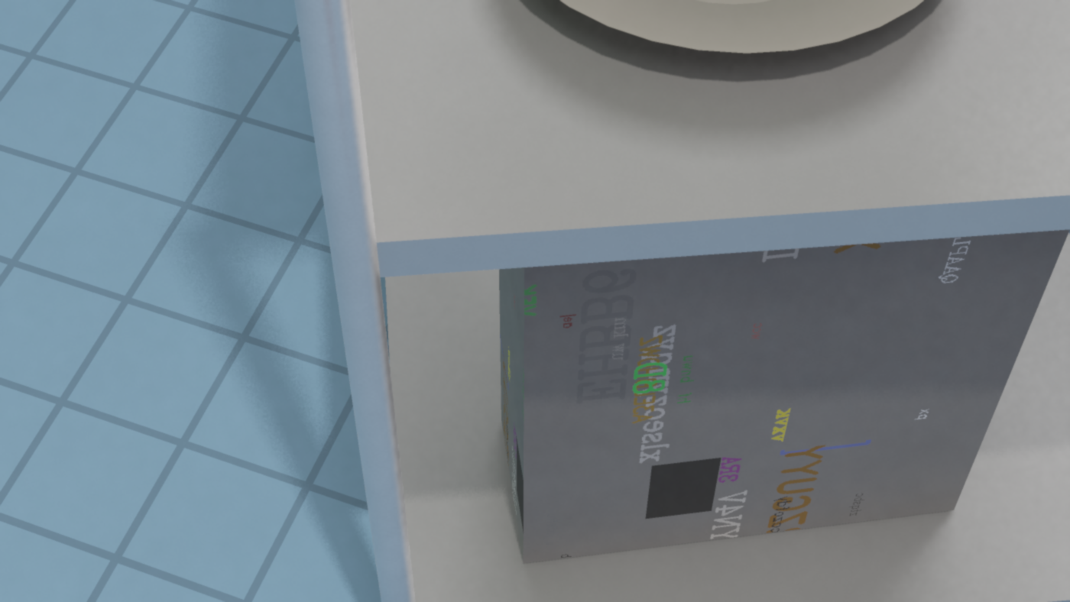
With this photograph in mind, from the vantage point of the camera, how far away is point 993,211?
45.5 centimetres

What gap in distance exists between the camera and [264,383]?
729 mm

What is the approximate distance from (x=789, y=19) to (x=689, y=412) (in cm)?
16.5

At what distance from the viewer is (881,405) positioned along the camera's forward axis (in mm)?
605

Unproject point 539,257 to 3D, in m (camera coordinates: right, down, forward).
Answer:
(0.001, -0.011, 0.453)

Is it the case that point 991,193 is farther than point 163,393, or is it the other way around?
point 163,393

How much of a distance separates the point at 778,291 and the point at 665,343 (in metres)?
0.04

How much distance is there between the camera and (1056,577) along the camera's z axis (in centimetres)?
66.2

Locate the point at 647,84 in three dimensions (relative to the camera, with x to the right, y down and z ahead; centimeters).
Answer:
(3.1, -5.9, 47.4)

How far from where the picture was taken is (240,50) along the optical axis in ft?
2.76

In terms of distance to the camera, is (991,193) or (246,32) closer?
(991,193)

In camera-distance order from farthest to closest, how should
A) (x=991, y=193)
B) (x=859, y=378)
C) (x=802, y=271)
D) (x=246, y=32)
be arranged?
1. (x=246, y=32)
2. (x=859, y=378)
3. (x=802, y=271)
4. (x=991, y=193)

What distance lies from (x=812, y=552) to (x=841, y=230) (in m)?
0.24

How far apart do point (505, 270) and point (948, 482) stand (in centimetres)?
19.7

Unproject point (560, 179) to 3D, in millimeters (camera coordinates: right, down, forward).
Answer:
(7, -32, 454)

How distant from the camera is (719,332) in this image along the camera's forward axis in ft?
1.82

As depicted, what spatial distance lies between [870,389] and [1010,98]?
0.15 metres

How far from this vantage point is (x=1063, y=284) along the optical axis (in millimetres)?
743

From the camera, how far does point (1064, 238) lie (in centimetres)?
53.8

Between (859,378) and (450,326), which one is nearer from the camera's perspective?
(859,378)

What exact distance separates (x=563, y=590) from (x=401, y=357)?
0.12 meters

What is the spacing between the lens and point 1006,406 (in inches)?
27.84

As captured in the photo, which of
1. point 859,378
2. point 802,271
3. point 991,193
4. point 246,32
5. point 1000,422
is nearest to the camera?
point 991,193
